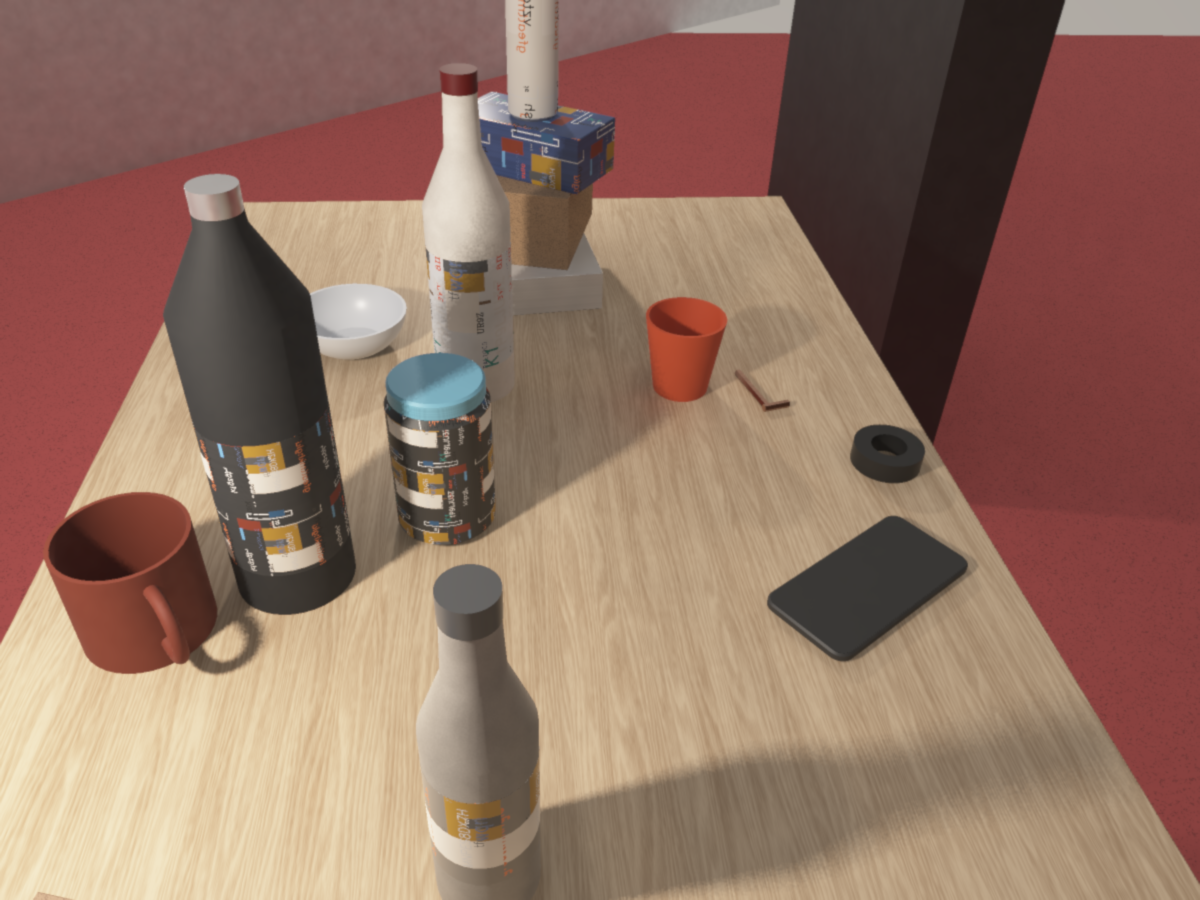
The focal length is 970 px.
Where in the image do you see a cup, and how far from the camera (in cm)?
(680, 354), 90.6 cm

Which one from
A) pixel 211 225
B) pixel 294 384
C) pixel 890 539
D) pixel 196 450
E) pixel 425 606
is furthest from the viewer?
pixel 196 450

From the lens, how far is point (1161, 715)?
1.618m

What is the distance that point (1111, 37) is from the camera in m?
5.096

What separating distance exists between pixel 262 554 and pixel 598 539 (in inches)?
10.18

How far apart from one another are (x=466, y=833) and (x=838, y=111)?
185.6cm

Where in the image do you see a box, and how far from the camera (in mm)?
(547,145), 1006 mm

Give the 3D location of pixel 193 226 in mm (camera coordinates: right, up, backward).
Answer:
(-236, 130, -565)

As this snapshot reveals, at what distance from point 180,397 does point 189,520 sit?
306mm

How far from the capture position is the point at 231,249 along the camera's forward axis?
0.566 m

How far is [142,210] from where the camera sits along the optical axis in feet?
10.031

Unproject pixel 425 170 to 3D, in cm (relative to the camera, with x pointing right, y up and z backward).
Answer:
(-60.6, 97.0, -338.5)

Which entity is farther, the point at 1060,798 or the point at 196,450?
the point at 196,450

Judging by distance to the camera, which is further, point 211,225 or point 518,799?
point 211,225

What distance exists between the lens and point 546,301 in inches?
42.08

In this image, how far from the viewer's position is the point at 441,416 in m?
0.699

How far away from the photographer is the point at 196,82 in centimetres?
333.4

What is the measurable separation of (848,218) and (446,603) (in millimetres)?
1749

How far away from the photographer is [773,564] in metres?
0.772
